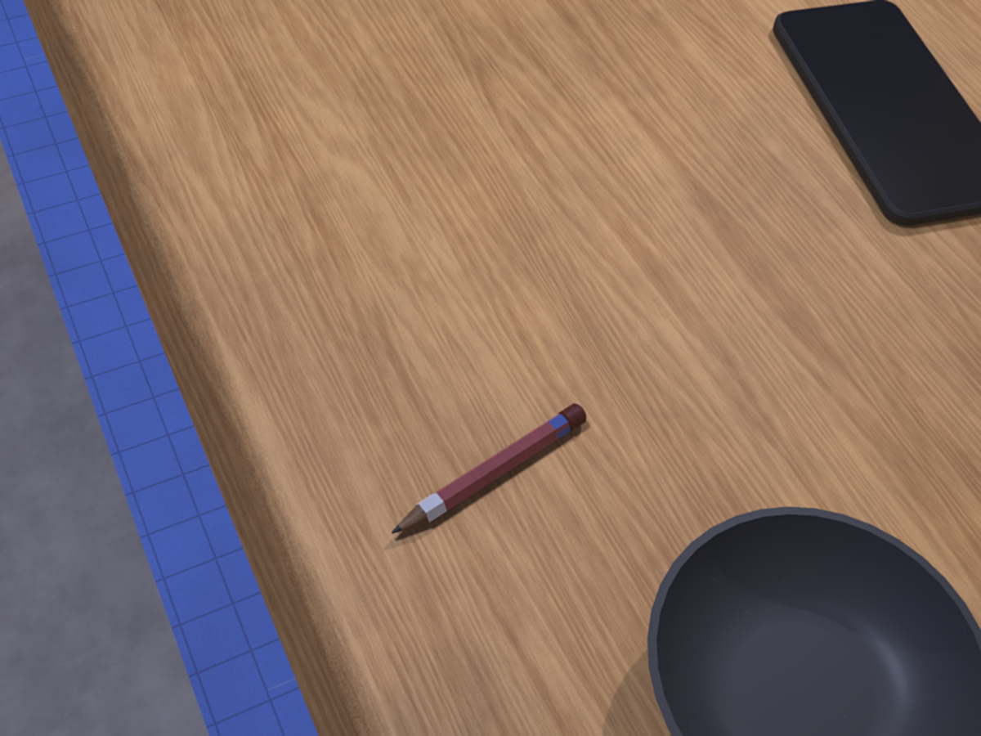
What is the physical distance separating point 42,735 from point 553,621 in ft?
3.323

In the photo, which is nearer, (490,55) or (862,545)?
(862,545)

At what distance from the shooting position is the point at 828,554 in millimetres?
407

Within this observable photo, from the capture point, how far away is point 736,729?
0.381 meters

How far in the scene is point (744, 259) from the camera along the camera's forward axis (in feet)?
1.658

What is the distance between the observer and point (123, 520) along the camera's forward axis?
1.382m

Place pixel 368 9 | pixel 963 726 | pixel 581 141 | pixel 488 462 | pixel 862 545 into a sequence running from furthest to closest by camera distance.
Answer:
pixel 368 9
pixel 581 141
pixel 488 462
pixel 862 545
pixel 963 726

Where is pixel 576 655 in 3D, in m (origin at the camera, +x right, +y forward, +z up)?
(0.029, 0.396, -0.098)

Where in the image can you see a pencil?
(494, 467)

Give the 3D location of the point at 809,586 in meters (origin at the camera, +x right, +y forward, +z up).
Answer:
(0.112, 0.409, -0.077)

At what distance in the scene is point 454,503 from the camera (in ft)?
1.382

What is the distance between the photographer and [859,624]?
1.324 ft

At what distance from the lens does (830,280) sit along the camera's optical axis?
1.646ft

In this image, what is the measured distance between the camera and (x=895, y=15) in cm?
59.8

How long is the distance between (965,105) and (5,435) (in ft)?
4.027

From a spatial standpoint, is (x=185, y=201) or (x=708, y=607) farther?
(x=185, y=201)

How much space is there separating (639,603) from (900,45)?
0.339 metres

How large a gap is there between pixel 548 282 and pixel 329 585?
162mm
